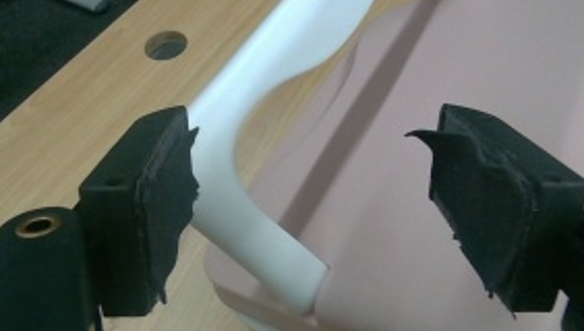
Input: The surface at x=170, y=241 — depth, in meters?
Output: 0.091 meters
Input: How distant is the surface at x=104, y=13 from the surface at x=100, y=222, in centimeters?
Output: 168.5 centimeters
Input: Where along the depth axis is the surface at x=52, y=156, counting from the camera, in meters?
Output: 0.433 meters
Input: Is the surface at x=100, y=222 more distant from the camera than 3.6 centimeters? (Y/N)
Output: Y
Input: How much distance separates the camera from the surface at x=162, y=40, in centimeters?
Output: 52.1 centimeters
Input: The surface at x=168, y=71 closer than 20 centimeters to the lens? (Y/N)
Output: N
